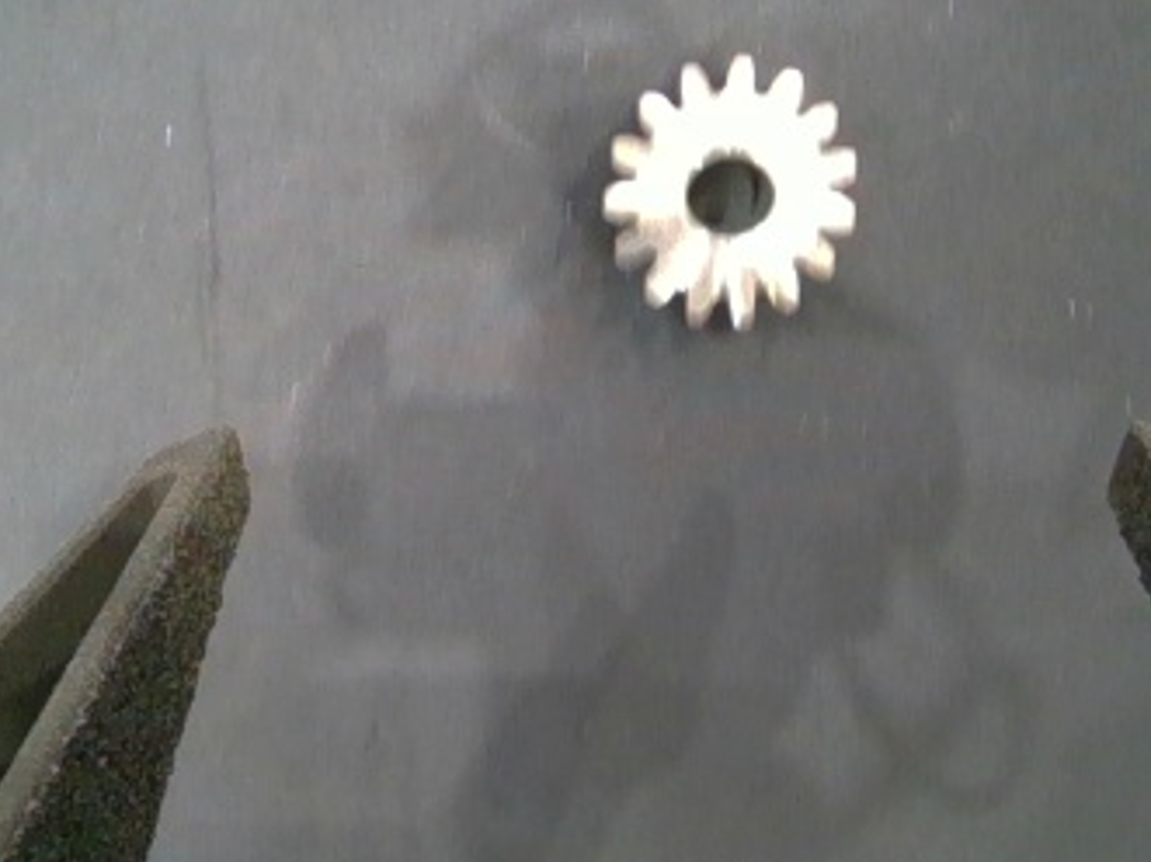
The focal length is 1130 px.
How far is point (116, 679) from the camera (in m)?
0.092
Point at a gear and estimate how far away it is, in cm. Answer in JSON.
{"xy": [725, 203], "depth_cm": 19.7}
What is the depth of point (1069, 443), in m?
0.227
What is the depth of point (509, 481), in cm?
23.4
